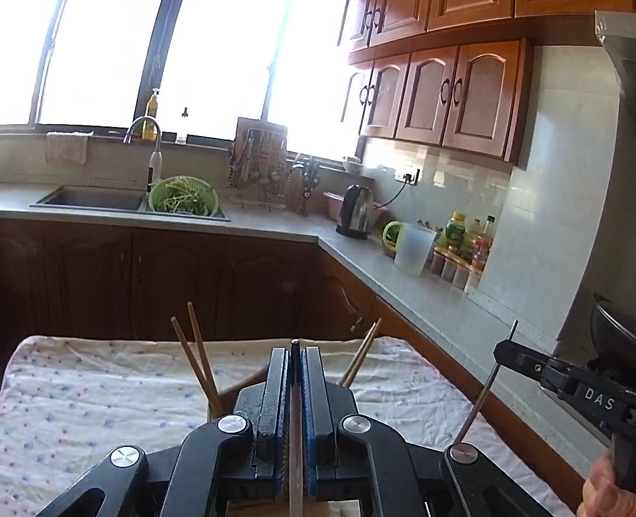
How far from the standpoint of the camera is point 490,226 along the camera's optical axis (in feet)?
4.101

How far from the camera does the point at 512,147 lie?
0.899 metres

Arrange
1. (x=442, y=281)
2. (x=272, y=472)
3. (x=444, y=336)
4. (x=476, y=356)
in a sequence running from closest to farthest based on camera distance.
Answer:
(x=272, y=472) < (x=476, y=356) < (x=444, y=336) < (x=442, y=281)

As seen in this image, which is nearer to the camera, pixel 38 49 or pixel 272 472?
pixel 272 472

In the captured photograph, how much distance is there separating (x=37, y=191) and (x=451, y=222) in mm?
1805

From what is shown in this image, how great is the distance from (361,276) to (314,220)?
622 millimetres

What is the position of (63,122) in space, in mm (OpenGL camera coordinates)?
(-1361, 762, -1412)

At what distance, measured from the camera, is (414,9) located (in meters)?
1.107

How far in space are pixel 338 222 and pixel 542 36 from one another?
1158mm

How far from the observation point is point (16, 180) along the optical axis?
4.030ft

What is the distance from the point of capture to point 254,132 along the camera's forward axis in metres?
1.537

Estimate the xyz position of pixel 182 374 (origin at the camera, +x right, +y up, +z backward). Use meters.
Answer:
(-0.216, -0.187, -0.510)

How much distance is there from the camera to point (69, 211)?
996mm

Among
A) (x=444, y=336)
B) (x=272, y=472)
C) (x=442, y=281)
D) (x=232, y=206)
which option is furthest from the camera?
(x=232, y=206)

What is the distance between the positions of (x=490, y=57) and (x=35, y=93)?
214.1cm

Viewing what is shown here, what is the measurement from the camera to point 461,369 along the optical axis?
2.301 feet

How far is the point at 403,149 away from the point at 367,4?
0.814m

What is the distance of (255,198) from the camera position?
1677 millimetres

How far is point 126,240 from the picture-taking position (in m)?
1.108

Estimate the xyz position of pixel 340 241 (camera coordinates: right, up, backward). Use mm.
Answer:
(92, 69, -1399)

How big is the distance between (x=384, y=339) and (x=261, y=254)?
2.368 ft

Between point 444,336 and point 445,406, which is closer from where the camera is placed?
point 445,406

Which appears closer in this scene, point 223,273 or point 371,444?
point 371,444
